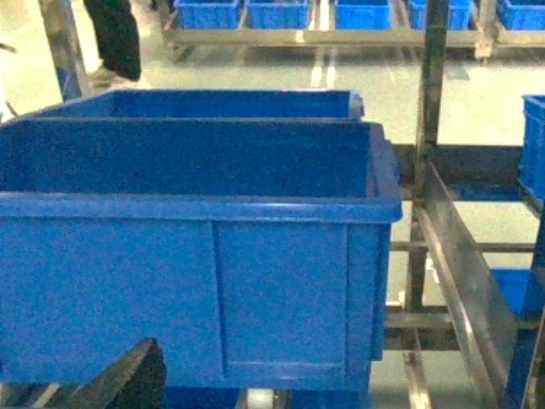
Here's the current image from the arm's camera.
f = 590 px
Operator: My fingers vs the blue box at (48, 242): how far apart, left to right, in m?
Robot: Left by 0.235 metres
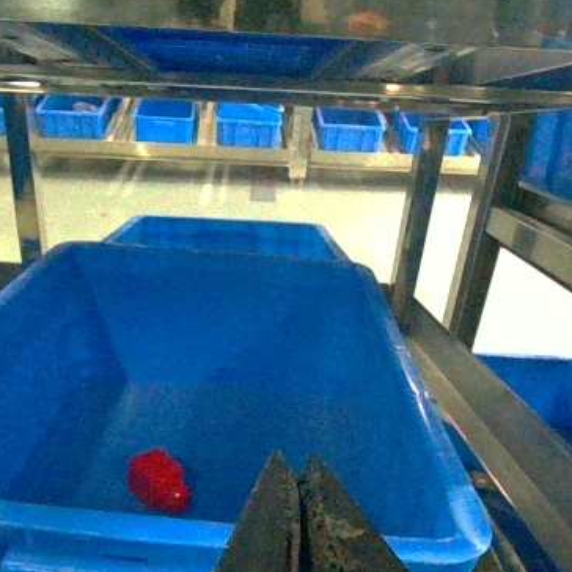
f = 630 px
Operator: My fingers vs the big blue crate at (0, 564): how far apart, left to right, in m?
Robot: Left by 0.109 metres
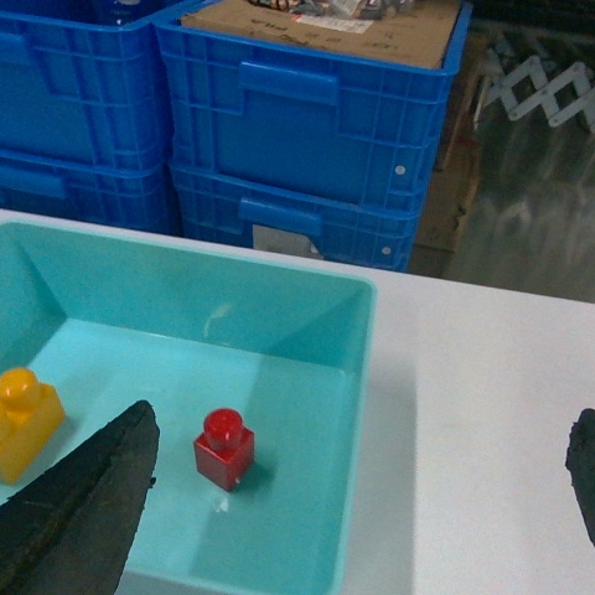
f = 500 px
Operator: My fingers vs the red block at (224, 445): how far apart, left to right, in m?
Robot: Left by 0.070 metres
